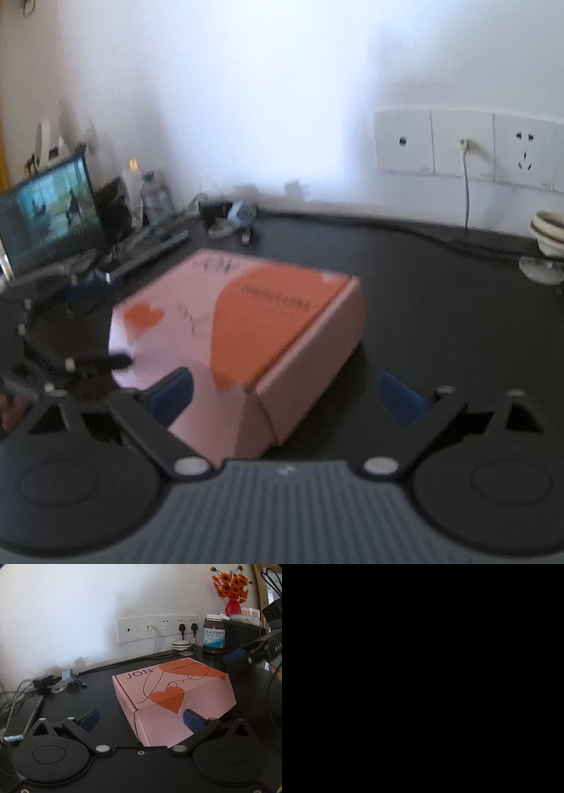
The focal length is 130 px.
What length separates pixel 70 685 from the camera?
1.152 feet

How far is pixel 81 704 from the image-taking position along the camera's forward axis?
26.6cm

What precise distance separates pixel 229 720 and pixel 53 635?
547 millimetres

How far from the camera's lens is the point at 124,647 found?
502mm

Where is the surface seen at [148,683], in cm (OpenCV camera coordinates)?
(1.0, 0.7, 19.0)

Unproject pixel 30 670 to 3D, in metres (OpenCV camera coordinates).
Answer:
(-0.424, -0.031, 0.366)

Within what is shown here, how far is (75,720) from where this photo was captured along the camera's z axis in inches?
3.64

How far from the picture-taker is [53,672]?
0.41 metres

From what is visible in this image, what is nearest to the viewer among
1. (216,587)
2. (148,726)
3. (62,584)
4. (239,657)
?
(148,726)

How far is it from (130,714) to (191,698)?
0.262 ft

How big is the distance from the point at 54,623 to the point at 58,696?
0.26m

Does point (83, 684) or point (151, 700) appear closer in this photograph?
point (151, 700)

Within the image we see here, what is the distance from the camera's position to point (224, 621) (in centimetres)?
47.7

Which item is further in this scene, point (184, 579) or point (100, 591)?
point (184, 579)

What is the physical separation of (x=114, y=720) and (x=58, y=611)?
1.352 feet

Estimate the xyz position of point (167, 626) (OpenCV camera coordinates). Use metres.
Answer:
(0.115, -0.232, 0.541)

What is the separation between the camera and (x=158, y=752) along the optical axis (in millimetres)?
56

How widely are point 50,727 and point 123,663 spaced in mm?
411

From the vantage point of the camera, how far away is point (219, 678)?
0.18 meters

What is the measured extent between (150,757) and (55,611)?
50.2 cm

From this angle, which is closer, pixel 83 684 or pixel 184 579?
pixel 83 684

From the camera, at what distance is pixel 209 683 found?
0.17 metres

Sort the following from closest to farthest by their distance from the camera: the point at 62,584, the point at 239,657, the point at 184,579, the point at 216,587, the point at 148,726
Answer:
the point at 148,726, the point at 239,657, the point at 62,584, the point at 184,579, the point at 216,587
